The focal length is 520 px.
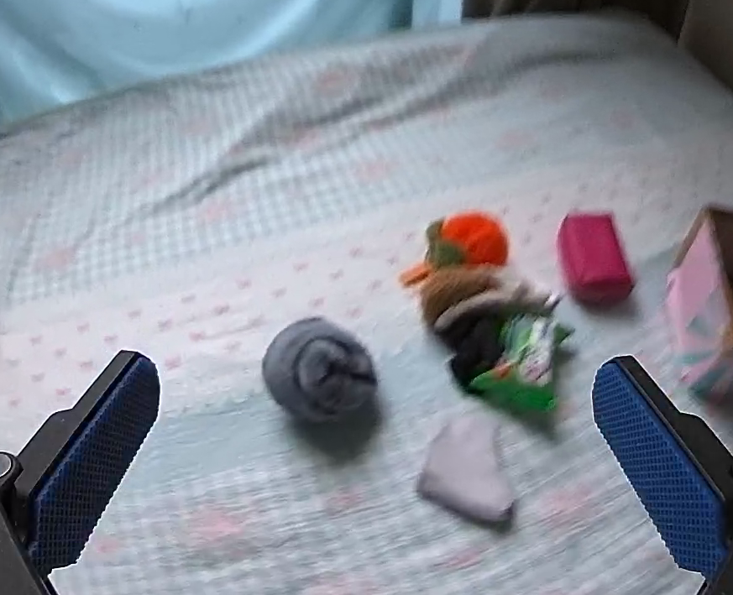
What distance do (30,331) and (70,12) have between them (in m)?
0.65

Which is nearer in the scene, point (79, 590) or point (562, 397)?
point (79, 590)

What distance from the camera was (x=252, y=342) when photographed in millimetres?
489

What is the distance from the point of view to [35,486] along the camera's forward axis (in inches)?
2.76

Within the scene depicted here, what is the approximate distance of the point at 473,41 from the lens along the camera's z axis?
730mm

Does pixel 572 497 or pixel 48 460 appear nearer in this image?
pixel 48 460

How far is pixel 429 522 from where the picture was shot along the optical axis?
1.291 feet

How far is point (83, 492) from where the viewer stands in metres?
0.08

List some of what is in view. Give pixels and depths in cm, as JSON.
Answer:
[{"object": "grey rolled sock", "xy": [318, 382], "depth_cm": 39.7}, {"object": "bed", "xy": [41, 243], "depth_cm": 54.9}]

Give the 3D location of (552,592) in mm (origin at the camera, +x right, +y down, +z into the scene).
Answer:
(145, 244, 350)

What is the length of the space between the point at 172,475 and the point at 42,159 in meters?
0.51

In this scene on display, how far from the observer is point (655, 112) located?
0.71 m

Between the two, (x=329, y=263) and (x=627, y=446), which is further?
(x=329, y=263)

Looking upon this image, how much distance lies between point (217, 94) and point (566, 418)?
62.2cm

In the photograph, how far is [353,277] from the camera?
53.6 cm

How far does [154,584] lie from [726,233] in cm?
65.0

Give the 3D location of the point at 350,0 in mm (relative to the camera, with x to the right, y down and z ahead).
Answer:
(-36, -610, 944)

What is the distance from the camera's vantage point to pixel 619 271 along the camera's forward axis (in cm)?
48.9
